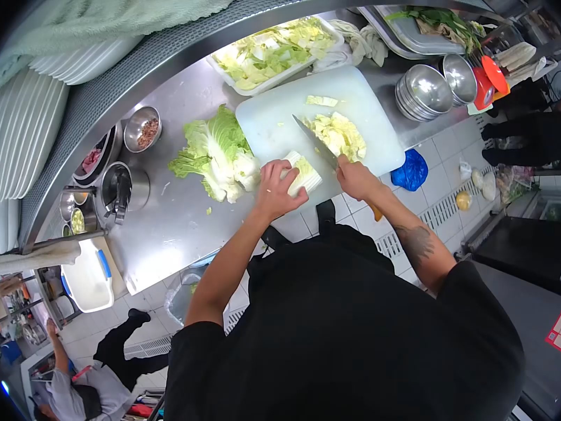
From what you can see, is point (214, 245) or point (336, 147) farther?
point (214, 245)

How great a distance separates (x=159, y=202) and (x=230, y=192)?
9.49 inches

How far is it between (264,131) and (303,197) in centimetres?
21.1

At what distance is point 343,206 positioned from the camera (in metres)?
1.381

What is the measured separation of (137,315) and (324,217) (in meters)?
1.841

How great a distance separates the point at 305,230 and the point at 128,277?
106.1cm

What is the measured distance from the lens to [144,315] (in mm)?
1497

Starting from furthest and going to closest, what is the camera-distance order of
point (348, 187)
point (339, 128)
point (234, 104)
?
point (234, 104), point (339, 128), point (348, 187)

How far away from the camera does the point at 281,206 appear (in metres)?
0.482

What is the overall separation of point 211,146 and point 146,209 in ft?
0.974

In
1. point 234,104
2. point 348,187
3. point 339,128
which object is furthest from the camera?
point 234,104

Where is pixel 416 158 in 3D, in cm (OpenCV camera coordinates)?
(91.5, -36.1, 122.8)

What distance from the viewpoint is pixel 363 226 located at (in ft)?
4.632

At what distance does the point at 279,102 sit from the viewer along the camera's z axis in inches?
21.56

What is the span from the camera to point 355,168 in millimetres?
441

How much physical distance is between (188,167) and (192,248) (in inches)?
9.24

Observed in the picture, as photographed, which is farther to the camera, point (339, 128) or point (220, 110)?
point (220, 110)

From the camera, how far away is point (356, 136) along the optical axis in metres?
0.531

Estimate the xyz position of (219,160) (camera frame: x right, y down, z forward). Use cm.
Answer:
(-15.6, -12.9, 53.4)

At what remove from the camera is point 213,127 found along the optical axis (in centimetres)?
54.4

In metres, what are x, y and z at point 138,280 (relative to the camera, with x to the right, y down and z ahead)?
(-0.511, 0.245, 0.622)

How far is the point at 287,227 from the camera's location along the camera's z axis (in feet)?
4.466
